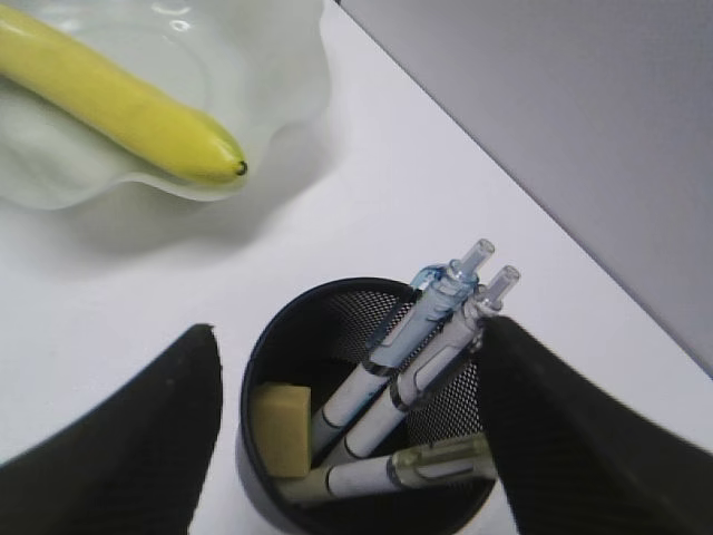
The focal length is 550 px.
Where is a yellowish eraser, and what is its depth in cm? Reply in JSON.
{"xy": [281, 427], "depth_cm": 18.8}
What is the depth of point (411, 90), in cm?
34.0
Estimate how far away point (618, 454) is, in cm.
7.1
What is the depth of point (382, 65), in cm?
34.3
